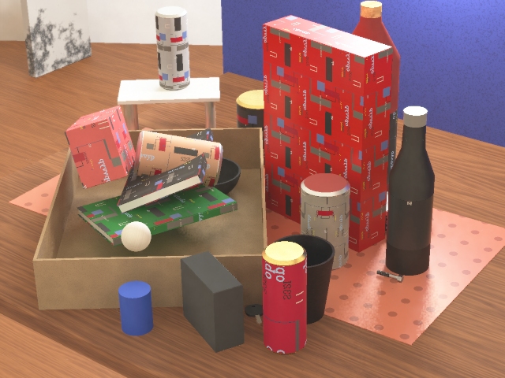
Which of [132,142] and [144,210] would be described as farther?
[132,142]

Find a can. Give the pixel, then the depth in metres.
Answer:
(284, 297), 1.300 metres

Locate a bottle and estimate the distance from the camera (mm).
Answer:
[410, 199], 1443 mm

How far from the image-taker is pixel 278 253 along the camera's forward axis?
129.5 centimetres

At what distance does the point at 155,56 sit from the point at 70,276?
3156 mm

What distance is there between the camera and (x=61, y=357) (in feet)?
8.742

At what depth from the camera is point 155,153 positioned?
157.5cm

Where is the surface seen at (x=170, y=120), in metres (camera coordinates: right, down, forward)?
(-0.147, -0.123, 1.979)

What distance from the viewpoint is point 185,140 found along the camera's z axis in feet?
5.240

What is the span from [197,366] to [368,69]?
0.441 meters

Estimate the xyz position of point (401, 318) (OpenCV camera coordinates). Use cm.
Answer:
(19.0, 16.6, 140.6)

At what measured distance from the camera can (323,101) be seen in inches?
59.13

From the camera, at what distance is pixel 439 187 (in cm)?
172.8

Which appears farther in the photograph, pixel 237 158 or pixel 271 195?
pixel 237 158

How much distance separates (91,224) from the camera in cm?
154.4

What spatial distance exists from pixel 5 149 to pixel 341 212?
2457 mm

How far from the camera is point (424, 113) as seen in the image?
1408 mm

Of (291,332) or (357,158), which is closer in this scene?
(291,332)

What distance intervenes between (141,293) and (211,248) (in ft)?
0.715
